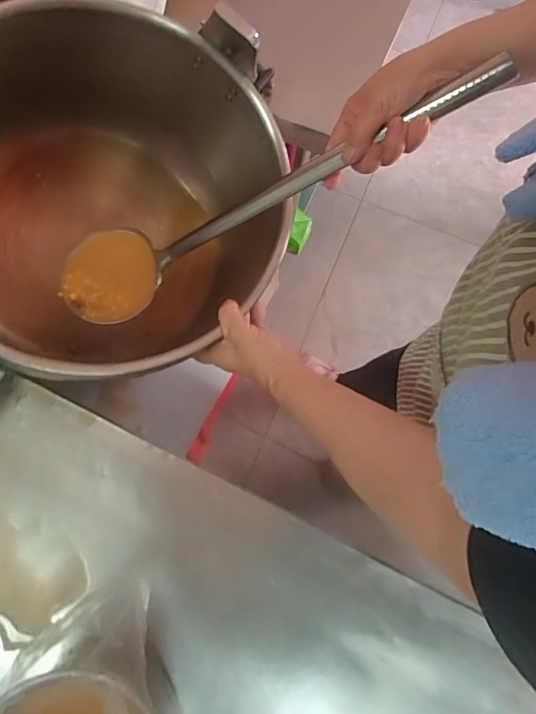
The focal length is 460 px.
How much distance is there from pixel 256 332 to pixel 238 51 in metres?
0.342

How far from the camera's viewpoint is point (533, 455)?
0.182m

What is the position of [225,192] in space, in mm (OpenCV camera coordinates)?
(-71, -279, 698)

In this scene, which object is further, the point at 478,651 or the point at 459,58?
the point at 478,651

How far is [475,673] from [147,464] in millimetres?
301

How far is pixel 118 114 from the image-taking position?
2.095 ft

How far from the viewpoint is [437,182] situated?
1474 mm

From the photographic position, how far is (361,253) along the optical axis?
1.335 m

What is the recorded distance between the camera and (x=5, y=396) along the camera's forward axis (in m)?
0.450

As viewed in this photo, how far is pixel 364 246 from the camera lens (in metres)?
1.338

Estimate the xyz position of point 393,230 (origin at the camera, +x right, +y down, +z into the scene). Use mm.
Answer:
(381, -412, 1357)

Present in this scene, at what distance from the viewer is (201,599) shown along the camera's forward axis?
1.418 feet

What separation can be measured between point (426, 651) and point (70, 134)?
73.8 cm

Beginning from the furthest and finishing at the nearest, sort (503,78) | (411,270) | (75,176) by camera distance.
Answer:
(411,270), (75,176), (503,78)

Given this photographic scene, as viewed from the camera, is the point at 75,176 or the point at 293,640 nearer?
the point at 293,640

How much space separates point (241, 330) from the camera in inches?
18.53

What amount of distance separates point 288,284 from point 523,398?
1.113m

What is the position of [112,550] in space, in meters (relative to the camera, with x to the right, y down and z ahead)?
(-0.129, 0.142, 0.429)

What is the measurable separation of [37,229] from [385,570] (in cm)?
60.3

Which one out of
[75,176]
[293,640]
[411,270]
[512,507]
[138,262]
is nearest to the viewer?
[512,507]

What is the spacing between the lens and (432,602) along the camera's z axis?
17.78 inches

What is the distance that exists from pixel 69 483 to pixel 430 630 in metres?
0.318

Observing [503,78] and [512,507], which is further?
[503,78]
